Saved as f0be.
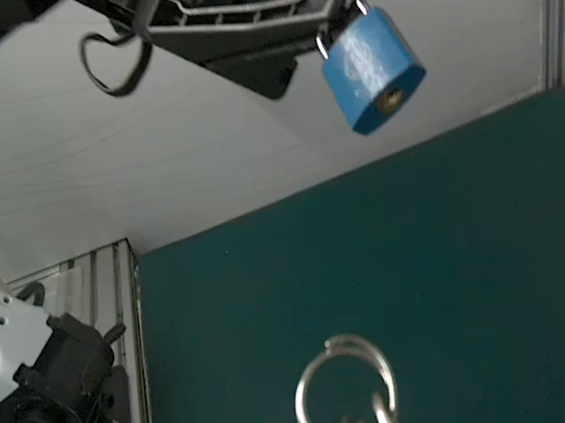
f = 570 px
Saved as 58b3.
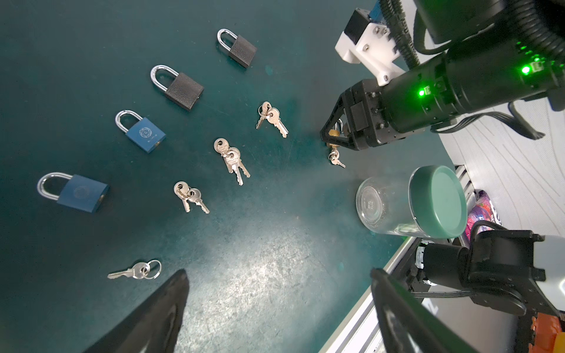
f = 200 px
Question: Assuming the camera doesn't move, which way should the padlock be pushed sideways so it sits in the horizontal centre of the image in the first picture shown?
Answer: left

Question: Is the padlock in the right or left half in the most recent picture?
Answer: left

